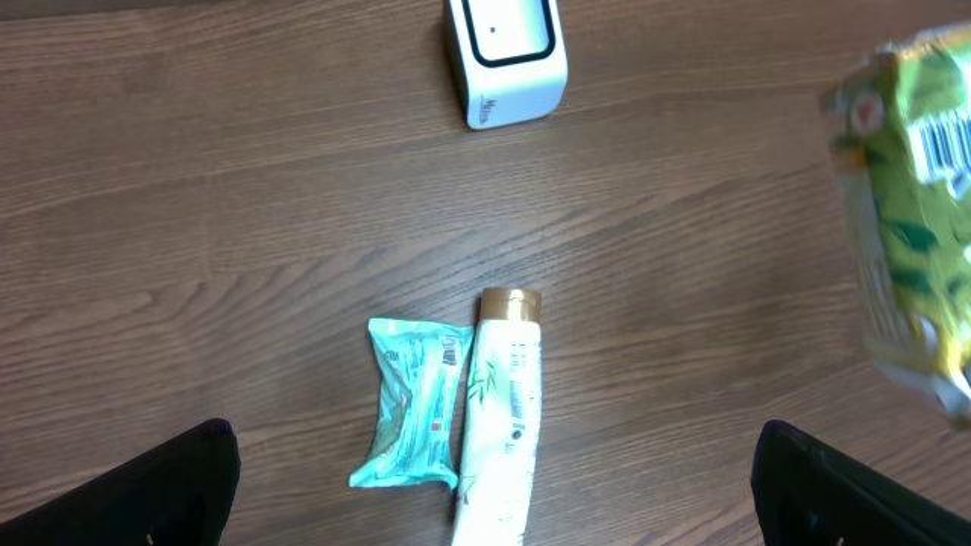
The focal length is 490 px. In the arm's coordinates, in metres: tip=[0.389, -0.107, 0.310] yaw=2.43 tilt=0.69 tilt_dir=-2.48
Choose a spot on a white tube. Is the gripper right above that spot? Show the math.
White tube: at (504, 372)
Where the gripper would land: (423, 401)
Error right in the picture ≈ 0.058 m
Error up in the picture ≈ 0.023 m
Picture right, in the arm's axes = (cos(yaw), sin(yaw)) = (cos(2.43), sin(2.43)) = (-0.757, 0.653)
Picture up, in the arm's axes = (-sin(yaw), cos(yaw)) = (-0.653, -0.757)
Move = error right · picture right + error up · picture up = 0.058 · (-0.757, 0.653) + 0.023 · (-0.653, -0.757) = (-0.059, 0.020) m
Target = tip + move = (0.389, -0.107) + (-0.059, 0.020) = (0.330, -0.087) m
Distance to move = √((-0.059)² + 0.020²) = 0.062 m
Lined up (within 0.02 m)? 0.062 ≥ 0.02, so no
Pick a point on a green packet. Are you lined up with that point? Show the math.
Green packet: at (419, 348)
Where the gripper would land: (423, 401)
Error right in the picture ≈ -0.005 m
Error up in the picture ≈ 0.041 m
Picture right, in the arm's axes = (cos(yaw), sin(yaw)) = (cos(2.43), sin(2.43)) = (-0.757, 0.653)
Picture up, in the arm's axes = (-sin(yaw), cos(yaw)) = (-0.653, -0.757)
Move = error right · picture right + error up · picture up = -0.005 · (-0.757, 0.653) + 0.041 · (-0.653, -0.757) = (-0.023, -0.034) m
Target = tip + move = (0.389, -0.107) + (-0.023, -0.034) = (0.366, -0.141) m
Distance to move = √((-0.023)² + (-0.034)²) = 0.041 m
Lined up (within 0.02 m)? 0.041 ≥ 0.02, so no
